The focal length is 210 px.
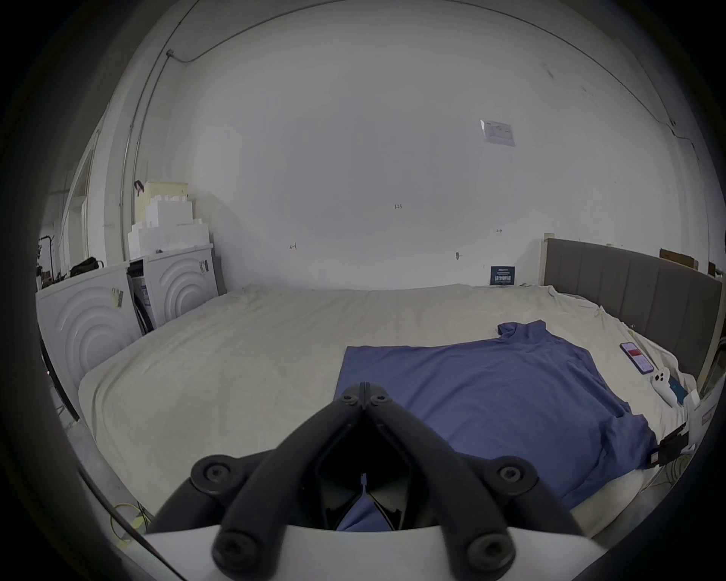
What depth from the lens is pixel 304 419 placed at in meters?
0.331

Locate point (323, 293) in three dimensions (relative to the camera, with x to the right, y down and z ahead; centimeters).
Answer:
(-21.6, 1.4, 112.5)

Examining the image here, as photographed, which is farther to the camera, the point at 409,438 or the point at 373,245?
the point at 373,245

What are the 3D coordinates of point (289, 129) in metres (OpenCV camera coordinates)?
(-0.468, -1.021, 1.055)

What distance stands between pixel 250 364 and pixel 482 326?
706 mm

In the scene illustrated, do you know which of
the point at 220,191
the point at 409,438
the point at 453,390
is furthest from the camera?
the point at 220,191

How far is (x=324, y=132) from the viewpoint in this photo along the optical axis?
1044mm

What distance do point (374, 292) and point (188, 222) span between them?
49.60 inches

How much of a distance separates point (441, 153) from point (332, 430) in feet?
4.352

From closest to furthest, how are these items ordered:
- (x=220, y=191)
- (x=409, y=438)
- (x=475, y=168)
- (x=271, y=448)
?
1. (x=409, y=438)
2. (x=271, y=448)
3. (x=475, y=168)
4. (x=220, y=191)

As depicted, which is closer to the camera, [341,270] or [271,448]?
[271,448]

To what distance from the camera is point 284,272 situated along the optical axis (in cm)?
131.1

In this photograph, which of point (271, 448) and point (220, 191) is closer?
point (271, 448)

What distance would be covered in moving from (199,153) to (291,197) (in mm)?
1043

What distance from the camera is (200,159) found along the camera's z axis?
1.163 meters

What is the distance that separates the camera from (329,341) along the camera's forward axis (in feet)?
1.995

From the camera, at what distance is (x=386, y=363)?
48.5cm

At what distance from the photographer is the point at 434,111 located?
0.924 m

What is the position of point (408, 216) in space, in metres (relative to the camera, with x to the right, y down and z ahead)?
(0.247, -0.416, 1.127)

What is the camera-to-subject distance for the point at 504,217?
40.98 inches

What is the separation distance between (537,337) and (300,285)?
1243mm

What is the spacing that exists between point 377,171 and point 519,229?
3.006ft

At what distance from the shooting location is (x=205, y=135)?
110.2cm
